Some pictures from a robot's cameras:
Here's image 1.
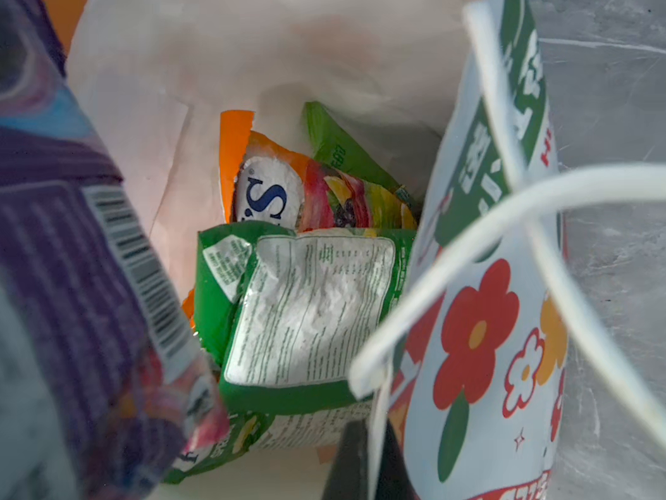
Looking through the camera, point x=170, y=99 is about 7.5 inches away.
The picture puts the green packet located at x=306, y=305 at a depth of 6.7 inches.
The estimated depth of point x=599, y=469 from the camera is 11.0 inches.
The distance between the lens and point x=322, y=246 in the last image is 6.7 inches.
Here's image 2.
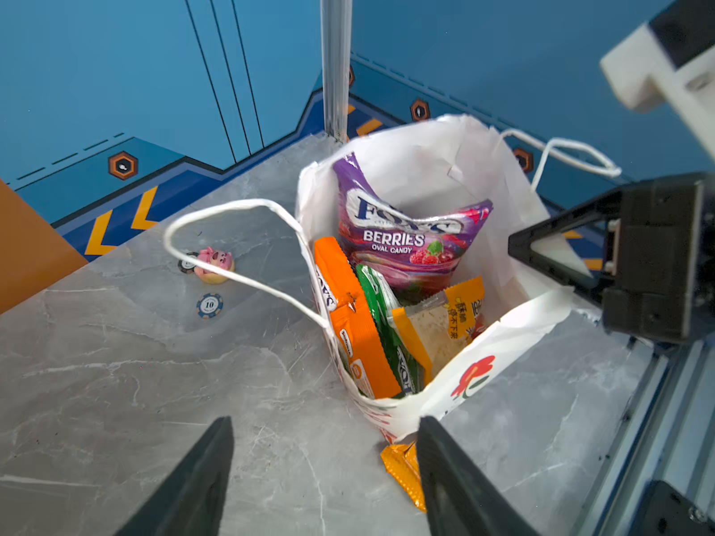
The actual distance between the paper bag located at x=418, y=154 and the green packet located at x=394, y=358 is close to 7.0 inches.
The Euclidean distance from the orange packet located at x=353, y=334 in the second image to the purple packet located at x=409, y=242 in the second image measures 3.3 inches.
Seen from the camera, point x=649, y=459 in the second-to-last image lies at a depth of 10.6 inches.
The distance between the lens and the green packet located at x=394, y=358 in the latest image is 9.8 inches.
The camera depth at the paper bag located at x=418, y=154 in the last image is 11.6 inches.
